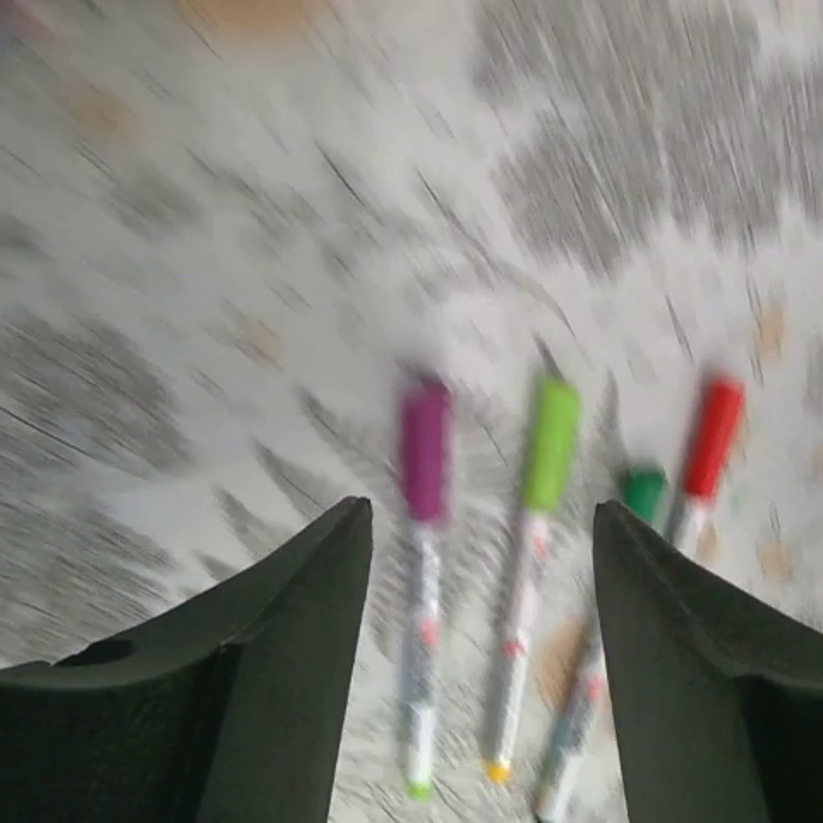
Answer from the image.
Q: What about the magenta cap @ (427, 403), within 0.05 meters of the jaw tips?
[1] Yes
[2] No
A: 2
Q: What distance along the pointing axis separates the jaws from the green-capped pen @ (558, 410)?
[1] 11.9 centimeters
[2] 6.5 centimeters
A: 2
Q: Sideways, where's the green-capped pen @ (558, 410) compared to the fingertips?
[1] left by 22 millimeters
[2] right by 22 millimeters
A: 2
